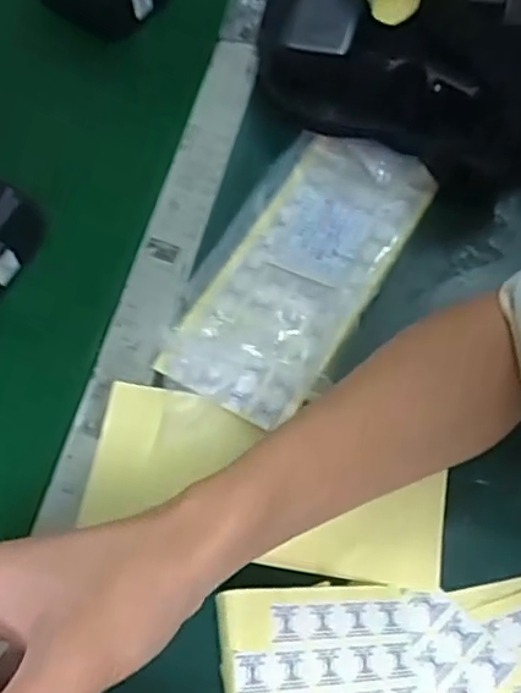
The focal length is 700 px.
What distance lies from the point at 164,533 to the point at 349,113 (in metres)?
0.347

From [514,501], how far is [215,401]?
0.186m

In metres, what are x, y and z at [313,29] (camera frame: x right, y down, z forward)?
(0.038, -0.227, 0.509)

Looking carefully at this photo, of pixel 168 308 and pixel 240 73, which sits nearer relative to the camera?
pixel 168 308

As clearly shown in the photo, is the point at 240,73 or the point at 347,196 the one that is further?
the point at 240,73

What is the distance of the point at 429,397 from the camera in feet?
1.103

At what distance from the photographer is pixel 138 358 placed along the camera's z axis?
447mm

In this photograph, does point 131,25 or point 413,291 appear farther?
point 131,25

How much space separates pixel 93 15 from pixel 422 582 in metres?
0.501

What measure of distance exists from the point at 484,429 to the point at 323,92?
0.275 m

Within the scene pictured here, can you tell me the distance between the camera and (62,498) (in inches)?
16.14

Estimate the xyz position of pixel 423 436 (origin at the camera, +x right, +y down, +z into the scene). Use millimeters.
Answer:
(80, 45, 341)

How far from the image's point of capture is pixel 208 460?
41.1 centimetres

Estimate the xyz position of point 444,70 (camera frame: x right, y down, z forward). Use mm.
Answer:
(126, -188, 484)

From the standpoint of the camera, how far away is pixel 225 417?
16.73 inches

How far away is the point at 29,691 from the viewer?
206mm

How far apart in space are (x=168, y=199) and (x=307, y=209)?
0.100 metres

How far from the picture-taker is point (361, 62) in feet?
1.587

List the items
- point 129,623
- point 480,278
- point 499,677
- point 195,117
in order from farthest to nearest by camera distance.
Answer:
point 195,117, point 480,278, point 499,677, point 129,623

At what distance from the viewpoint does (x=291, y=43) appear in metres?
0.507

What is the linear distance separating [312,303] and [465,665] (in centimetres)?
22.8

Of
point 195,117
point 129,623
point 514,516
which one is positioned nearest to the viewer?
point 129,623

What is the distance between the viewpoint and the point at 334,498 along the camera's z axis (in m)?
0.294
